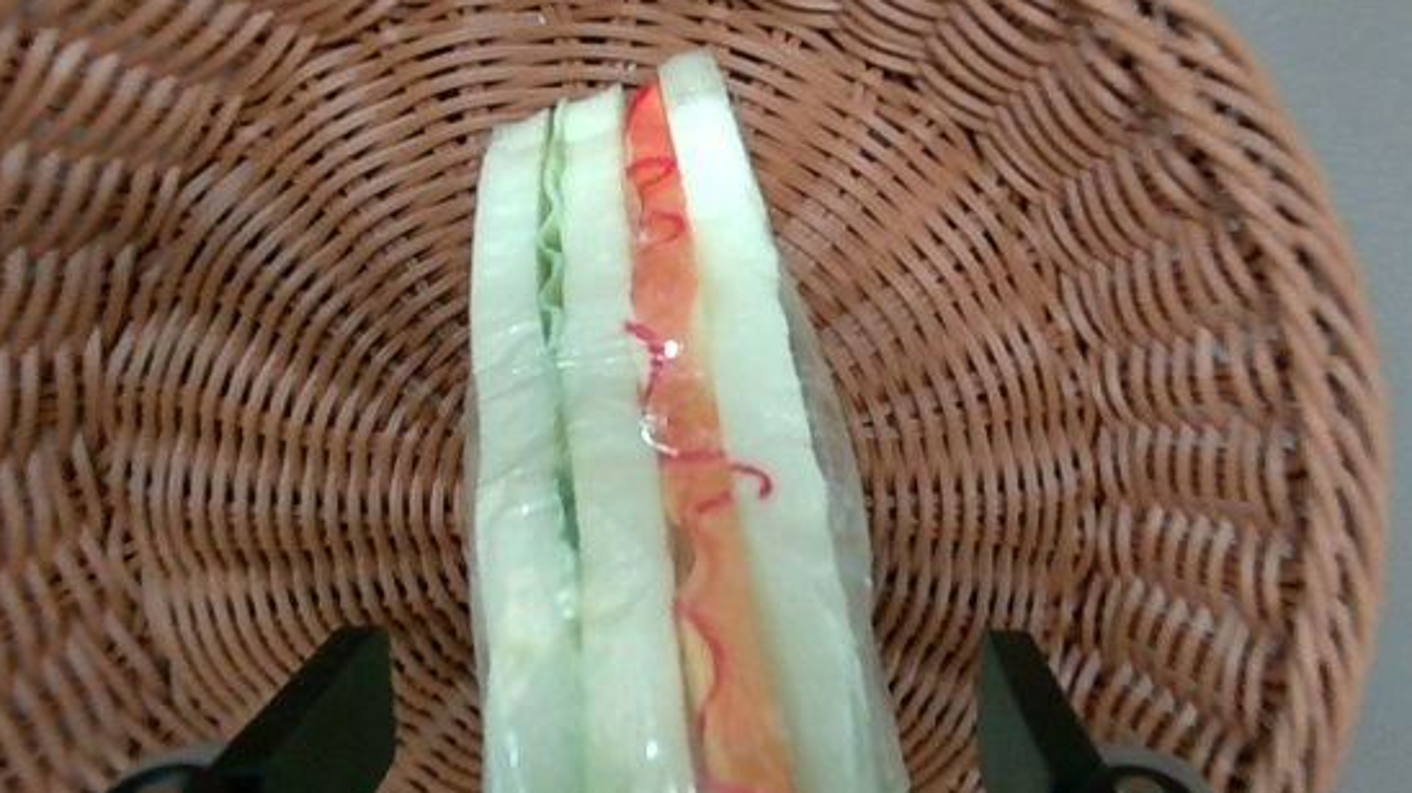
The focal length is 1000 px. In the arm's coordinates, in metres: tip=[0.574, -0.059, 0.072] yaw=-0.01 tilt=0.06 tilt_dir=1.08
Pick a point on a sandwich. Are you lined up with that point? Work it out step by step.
Sandwich: pixel (671, 547)
Going straight down, the gripper lands at: (693, 647)
Offset right in the picture ≈ -0.001 m
Offset up in the picture ≈ 0.027 m
Picture right, in the arm's axes = (cos(yaw), sin(yaw)) = (cos(-0.01), sin(-0.01)) = (1.000, -0.010)
Picture up, in the arm's axes = (-sin(yaw), cos(yaw)) = (0.010, 1.000)
Move = offset right * picture right + offset up * picture up = -0.001 * (1.000, -0.010) + 0.027 * (0.010, 1.000) = (-0.001, 0.027) m
Target = tip + move = (0.574, -0.059) + (-0.001, 0.027) = (0.573, -0.032) m
Distance to move = sqrt((-0.001)^2 + 0.027^2) = 0.027 m
Lined up (within 0.02 m)? 0.027 >= 0.02, so no
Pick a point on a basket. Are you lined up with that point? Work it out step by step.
Basket: pixel (1096, 343)
Going straight down, the gripper lands at: (693, 647)
Offset right in the picture ≈ 0.085 m
Offset up in the picture ≈ 0.041 m
Picture right, in the arm's axes = (cos(yaw), sin(yaw)) = (cos(-0.01), sin(-0.01)) = (1.000, -0.010)
Picture up, in the arm's axes = (-sin(yaw), cos(yaw)) = (0.010, 1.000)
Move = offset right * picture right + offset up * picture up = 0.085 * (1.000, -0.010) + 0.041 * (0.010, 1.000) = (0.085, 0.040) m
Target = tip + move = (0.574, -0.059) + (0.085, 0.040) = (0.659, -0.019) m
Distance to move = sqrt(0.085^2 + 0.040^2) = 0.094 m
Lined up (within 0.02 m)? 0.094 >= 0.02, so no
